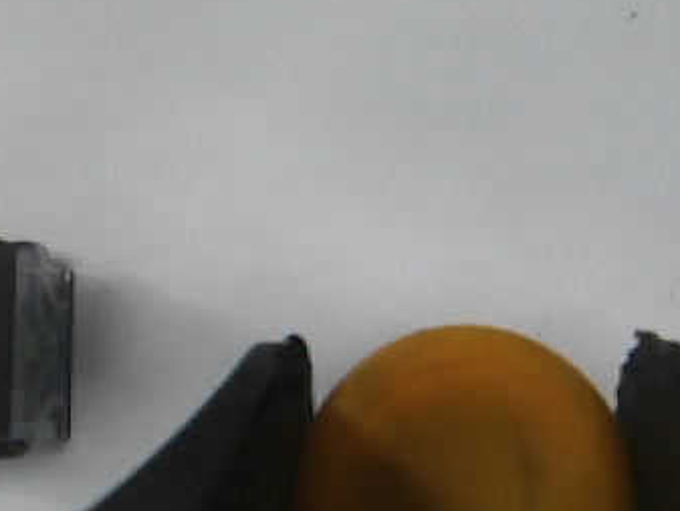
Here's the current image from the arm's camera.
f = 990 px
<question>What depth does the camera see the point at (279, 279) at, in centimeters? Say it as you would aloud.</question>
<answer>twenty centimetres</answer>
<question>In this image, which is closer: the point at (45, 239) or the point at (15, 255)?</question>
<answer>the point at (15, 255)</answer>
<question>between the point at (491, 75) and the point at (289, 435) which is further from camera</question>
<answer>the point at (491, 75)</answer>
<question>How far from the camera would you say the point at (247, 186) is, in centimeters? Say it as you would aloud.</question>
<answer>twenty centimetres</answer>
